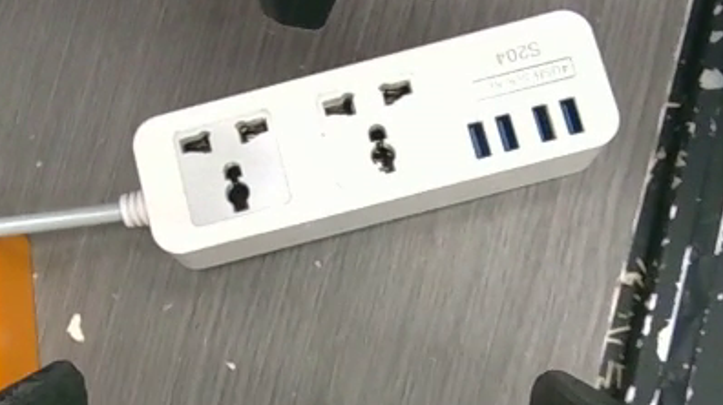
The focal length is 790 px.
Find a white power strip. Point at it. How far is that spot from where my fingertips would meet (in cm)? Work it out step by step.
Where the fingertips would meet: at (306, 384), depth: about 14.9 cm
White power strip: at (451, 121), depth: about 25.9 cm
Forward = object depth - fingertip depth = 25.9 - 14.9 = 11.0 cm
Right of the fingertips: about 4.6 cm
Down from the fingertips: about -7.3 cm
Distance = sqrt(forward^2 + right^2 + down^2) = sqrt(11.0^2 + 4.6^2 + (-7.3)^2) = 14.0 cm
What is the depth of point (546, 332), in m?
0.280
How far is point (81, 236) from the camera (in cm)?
30.7
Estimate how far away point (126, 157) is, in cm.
30.8
